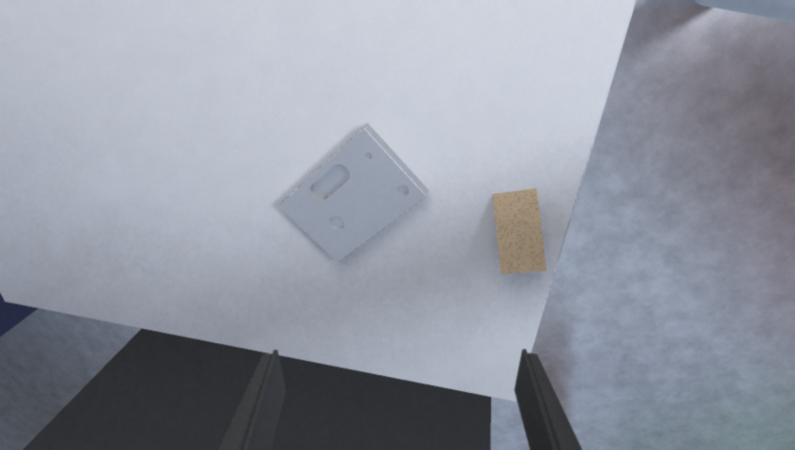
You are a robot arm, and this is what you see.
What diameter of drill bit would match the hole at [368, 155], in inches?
About 0.3 inches.

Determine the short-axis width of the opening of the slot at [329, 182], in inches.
About 0.8 inches.

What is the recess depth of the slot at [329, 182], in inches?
About 0.3 inches.

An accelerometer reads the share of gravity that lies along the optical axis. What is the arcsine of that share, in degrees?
About 58 deg.

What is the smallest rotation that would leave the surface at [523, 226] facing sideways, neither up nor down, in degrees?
About 54 deg.

